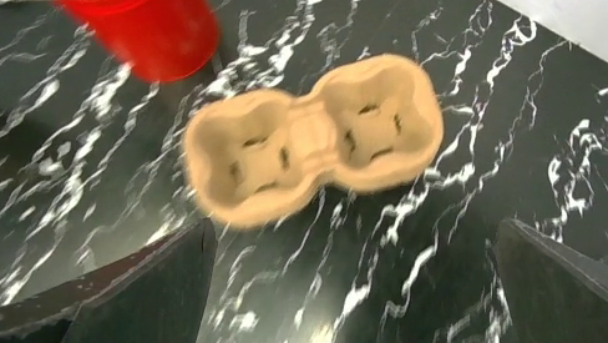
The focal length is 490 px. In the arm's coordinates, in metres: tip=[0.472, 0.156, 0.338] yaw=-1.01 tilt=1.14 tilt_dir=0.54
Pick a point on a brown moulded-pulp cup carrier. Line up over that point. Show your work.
Brown moulded-pulp cup carrier: at (364, 132)
Spot straight below the gripper: (345, 277)
Gap right in the picture ≈ 0.016 m
Gap up in the picture ≈ 0.128 m
Picture right, in the arm's axes = (cos(yaw), sin(yaw)) = (cos(-1.01), sin(-1.01)) = (0.532, -0.847)
Picture up, in the arm's axes = (-sin(yaw), cos(yaw)) = (0.847, 0.532)
Move = gap right * picture right + gap up * picture up = 0.016 * (0.532, -0.847) + 0.128 * (0.847, 0.532) = (0.117, 0.055) m
New position = tip + move = (0.472, 0.156) + (0.117, 0.055) = (0.589, 0.211) m
Length of the move = sqrt(0.117^2 + 0.055^2) = 0.129 m
Lined up before moving (within 0.02 m)? 0.129 >= 0.02, so no
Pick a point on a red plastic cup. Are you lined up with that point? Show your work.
Red plastic cup: at (157, 24)
Spot straight below the gripper: (345, 277)
Gap right in the picture ≈ -0.157 m
Gap up in the picture ≈ 0.200 m
Picture right, in the arm's axes = (cos(yaw), sin(yaw)) = (cos(-1.01), sin(-1.01)) = (0.532, -0.847)
Picture up, in the arm's axes = (-sin(yaw), cos(yaw)) = (0.847, 0.532)
Move = gap right * picture right + gap up * picture up = -0.157 * (0.532, -0.847) + 0.200 * (0.847, 0.532) = (0.086, 0.239) m
New position = tip + move = (0.472, 0.156) + (0.086, 0.239) = (0.558, 0.395) m
Length of the move = sqrt(0.086^2 + 0.239^2) = 0.254 m
Lined up (within 0.02 m)? 0.254 >= 0.02, so no
